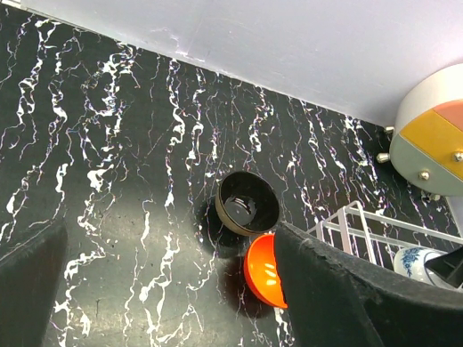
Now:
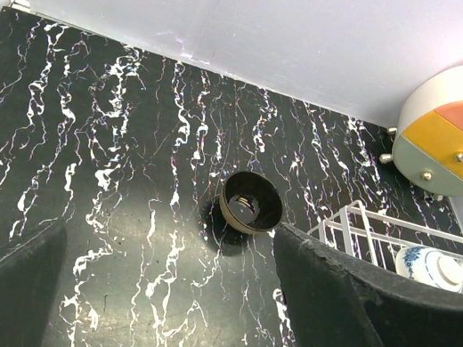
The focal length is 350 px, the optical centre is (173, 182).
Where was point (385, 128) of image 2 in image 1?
[382, 127]
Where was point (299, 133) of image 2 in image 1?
[296, 132]
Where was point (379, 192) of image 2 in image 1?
[377, 192]
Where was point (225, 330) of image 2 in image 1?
[221, 335]
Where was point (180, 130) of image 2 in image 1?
[175, 129]
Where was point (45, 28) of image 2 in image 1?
[36, 25]
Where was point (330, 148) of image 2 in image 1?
[327, 147]
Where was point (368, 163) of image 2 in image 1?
[365, 162]
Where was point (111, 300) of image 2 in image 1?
[104, 305]
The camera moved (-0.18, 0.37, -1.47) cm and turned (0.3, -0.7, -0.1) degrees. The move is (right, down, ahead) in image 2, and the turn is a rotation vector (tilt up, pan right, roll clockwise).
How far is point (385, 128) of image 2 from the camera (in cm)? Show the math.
Same point in image 1: (382, 127)
Lens distortion: small
Without the rotation = (382, 127) rotated by (-0.3, 0.7, 0.1) degrees = (388, 129)
Shift in x = 388 - 385 = 3 px, too small to triangulate
Estimated depth ~ 92.7 cm
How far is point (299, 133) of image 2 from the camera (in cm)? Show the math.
Same point in image 1: (296, 132)
Lens distortion: small
Without the rotation = (296, 132) rotated by (-0.3, 0.7, 0.1) degrees = (301, 134)
Shift in x = 301 - 299 = 2 px, too small to triangulate
Estimated depth ~ 79.6 cm
